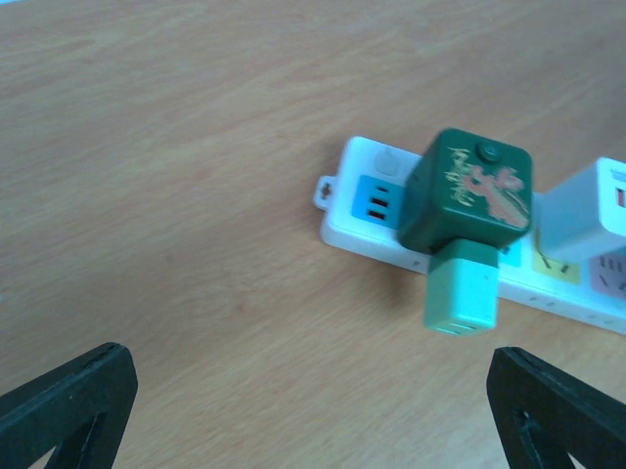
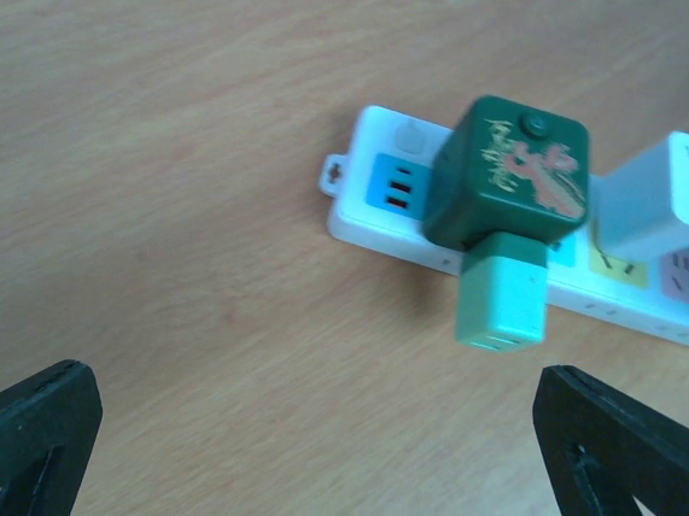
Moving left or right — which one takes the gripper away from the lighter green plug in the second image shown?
left
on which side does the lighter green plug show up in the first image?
right
